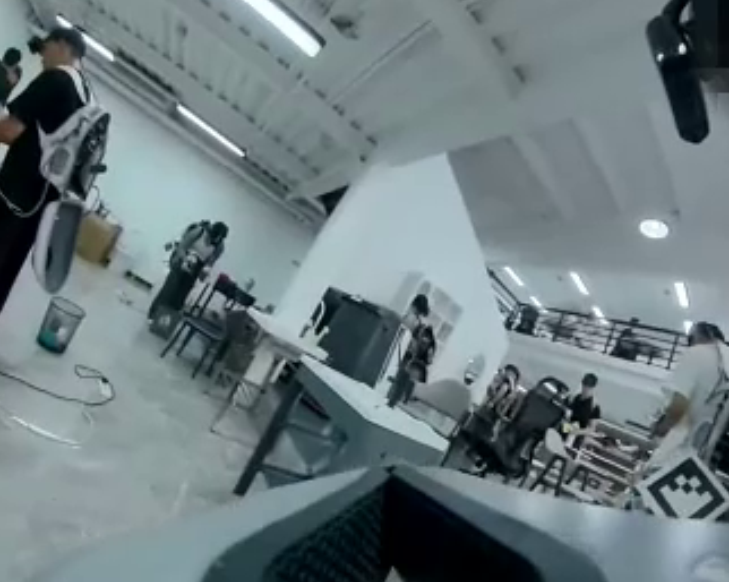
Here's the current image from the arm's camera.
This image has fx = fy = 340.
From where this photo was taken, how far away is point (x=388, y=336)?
Close to 3031 millimetres.
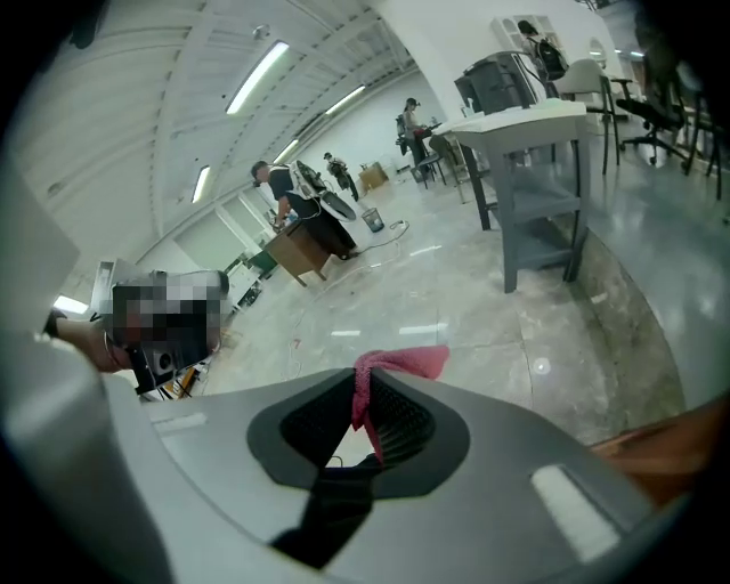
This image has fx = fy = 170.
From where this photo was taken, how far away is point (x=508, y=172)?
Close to 411 millimetres.
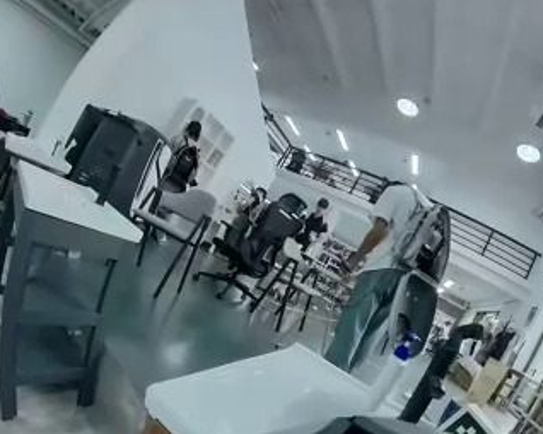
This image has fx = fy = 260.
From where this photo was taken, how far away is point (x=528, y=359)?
Close to 2773 millimetres.
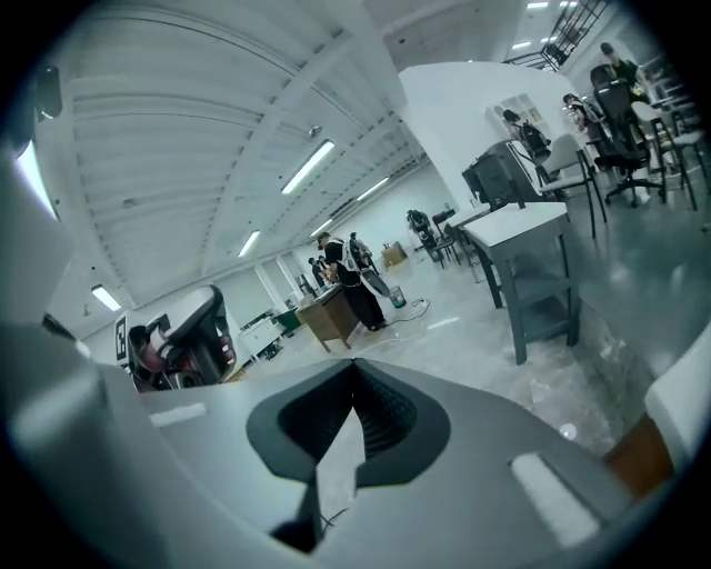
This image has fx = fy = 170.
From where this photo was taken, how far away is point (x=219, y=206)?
Close to 2359 millimetres.
